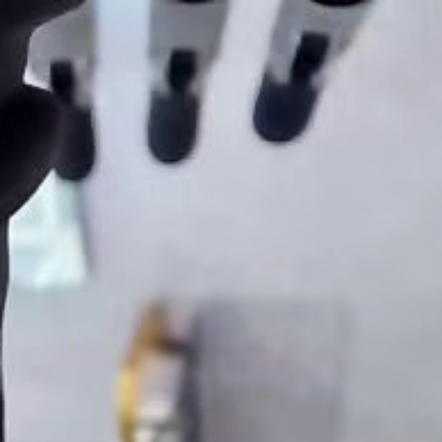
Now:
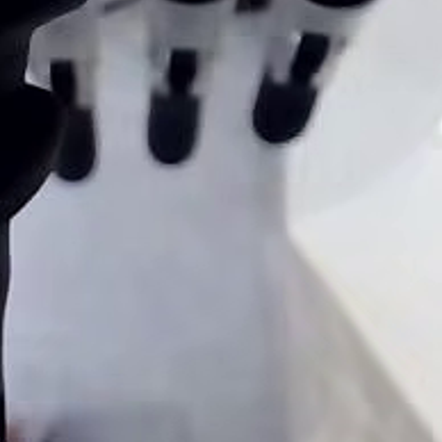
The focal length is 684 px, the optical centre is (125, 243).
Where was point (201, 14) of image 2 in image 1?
on the gripper
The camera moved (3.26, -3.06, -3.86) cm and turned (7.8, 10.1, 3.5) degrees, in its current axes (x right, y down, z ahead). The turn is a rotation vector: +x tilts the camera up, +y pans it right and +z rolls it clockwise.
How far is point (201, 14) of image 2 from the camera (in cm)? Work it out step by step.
In image 1: it moves with the camera, so can't triangulate
Depth ~ 11.7 cm
